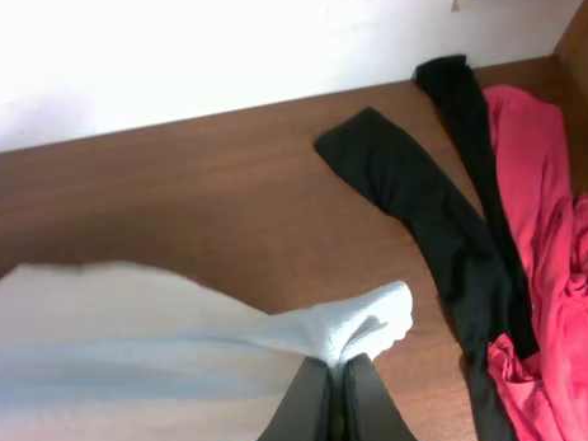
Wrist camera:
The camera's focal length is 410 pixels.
What distance separates the spot at <281, 276> from the spot at <360, 134> in mm? Roughly is fine. Say it as you would aloud.
Two hundred sixty-three millimetres.
Give the depth of the spot at <281, 276> relative to the camera. (Unit: mm) Roughly is fine. Say it as you would aloud.
Five hundred eighty millimetres.
am i right that the spot at <250, 295> is further from camera than the spot at <360, 134>
True or false?
False.
So how far away from us is the spot at <451, 267> in this picture in mm? Roughly is fine. Say it as you would aloud.
Five hundred forty-nine millimetres.
Measure the straight-line distance from the spot at <250, 295> to the spot at <498, 174>. (Unit: mm) Roughly is fine. Say it as you would aloud.
Three hundred ninety-seven millimetres.
In this picture, how far from the camera is the spot at <474, 123> in mm? Roughly is fine. Say it as you would aloud.
Six hundred twenty-five millimetres.
Are the camera and the spot at <448, 153> separated by more than 1000 millimetres? True or false?
False.
What's the z-distance of the spot at <498, 174> from the camera in mm? Roughly is fine. Say it as you would aloud.
Five hundred seventy-nine millimetres.
